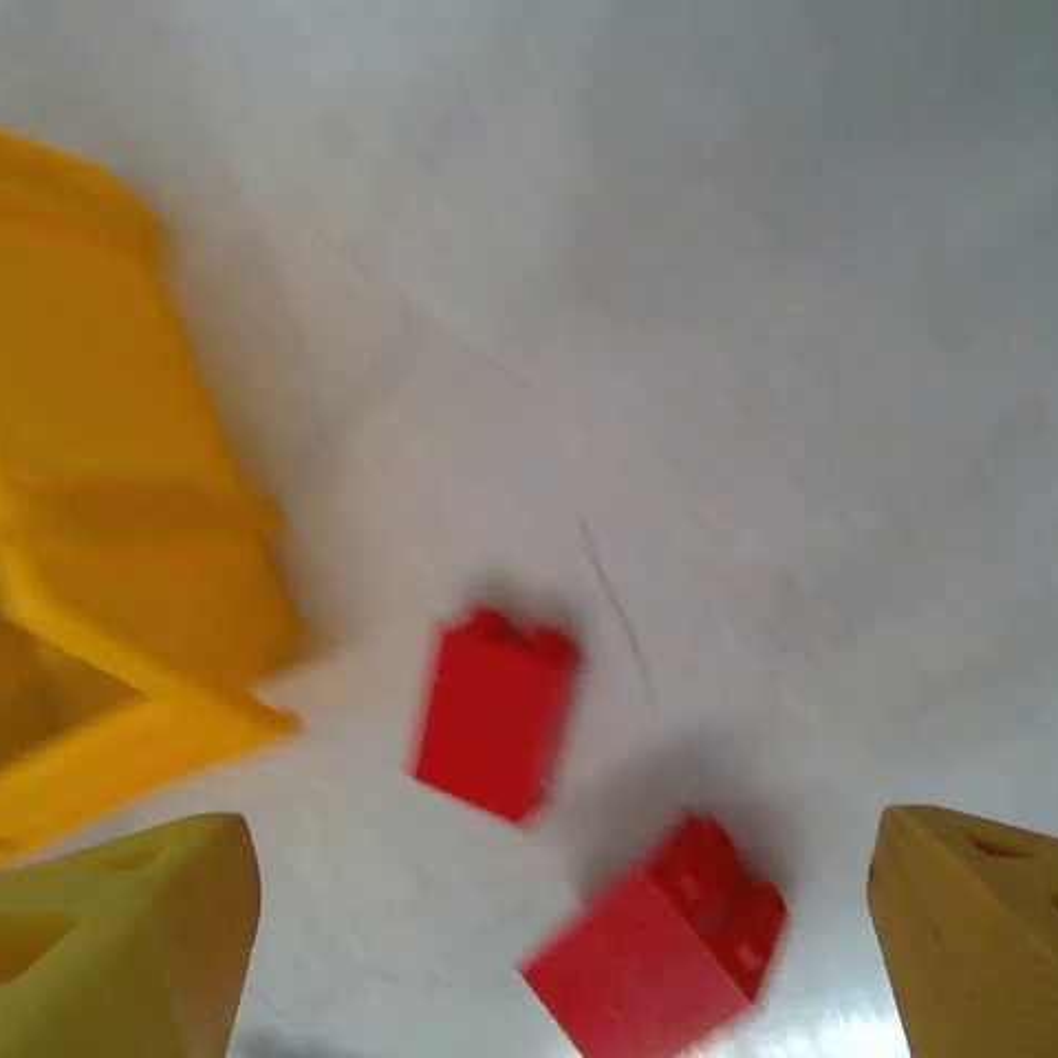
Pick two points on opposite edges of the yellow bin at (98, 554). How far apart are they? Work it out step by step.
Physical size ~ 17.7 cm
Edges: (78, 162), (78, 825)
Apparent size = 825 - 162 = 663 px
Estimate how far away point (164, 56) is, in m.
0.24
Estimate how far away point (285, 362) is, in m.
0.23
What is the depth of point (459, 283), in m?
0.21
